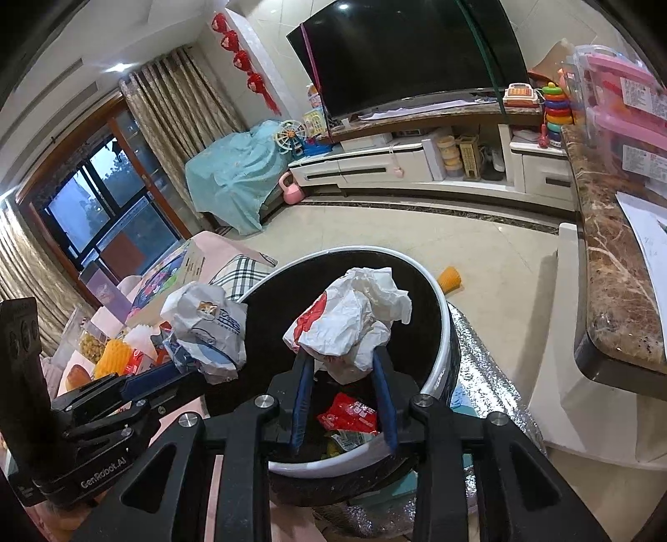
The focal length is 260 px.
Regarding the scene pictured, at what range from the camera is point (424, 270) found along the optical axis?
18.4cm

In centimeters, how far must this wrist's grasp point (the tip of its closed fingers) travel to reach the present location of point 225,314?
7.8

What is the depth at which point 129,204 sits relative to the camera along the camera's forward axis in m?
2.81

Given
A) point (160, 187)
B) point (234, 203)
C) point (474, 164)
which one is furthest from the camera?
point (160, 187)

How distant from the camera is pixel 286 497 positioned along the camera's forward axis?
0.12 metres

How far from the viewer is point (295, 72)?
4.680 ft

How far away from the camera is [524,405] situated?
11.95 inches

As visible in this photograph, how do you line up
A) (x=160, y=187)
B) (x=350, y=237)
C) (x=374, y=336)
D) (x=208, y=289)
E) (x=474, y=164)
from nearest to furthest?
(x=374, y=336) → (x=208, y=289) → (x=474, y=164) → (x=350, y=237) → (x=160, y=187)

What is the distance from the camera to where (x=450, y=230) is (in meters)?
0.99

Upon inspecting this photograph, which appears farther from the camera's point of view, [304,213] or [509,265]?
[304,213]

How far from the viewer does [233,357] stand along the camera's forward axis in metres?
0.14

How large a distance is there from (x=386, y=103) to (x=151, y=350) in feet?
4.72

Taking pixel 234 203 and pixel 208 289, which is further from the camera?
pixel 234 203

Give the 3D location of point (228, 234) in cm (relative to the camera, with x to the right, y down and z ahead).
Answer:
(-102.6, -48.3, 219.8)

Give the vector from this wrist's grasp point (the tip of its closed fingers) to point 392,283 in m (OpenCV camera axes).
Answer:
(0.026, -0.038, 0.003)

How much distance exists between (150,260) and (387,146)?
3.81 m

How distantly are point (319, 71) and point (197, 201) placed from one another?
1687 millimetres

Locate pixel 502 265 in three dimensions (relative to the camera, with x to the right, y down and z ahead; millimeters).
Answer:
(561, -72, 754)

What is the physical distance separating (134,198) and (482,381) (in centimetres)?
446.1

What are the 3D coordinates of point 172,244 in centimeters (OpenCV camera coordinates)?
(-265.8, -67.9, 344.6)

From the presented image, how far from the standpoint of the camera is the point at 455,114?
2.592 ft

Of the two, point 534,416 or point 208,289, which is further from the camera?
point 534,416

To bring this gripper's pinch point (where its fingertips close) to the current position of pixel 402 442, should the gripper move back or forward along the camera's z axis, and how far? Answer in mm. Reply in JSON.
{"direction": "back", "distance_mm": 66}

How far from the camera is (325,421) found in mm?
128

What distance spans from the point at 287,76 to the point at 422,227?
1.65 meters

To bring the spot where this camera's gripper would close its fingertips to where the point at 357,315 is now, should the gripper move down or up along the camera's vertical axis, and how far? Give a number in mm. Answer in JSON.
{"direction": "up", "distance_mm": 24}

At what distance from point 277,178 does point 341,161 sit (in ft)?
2.15
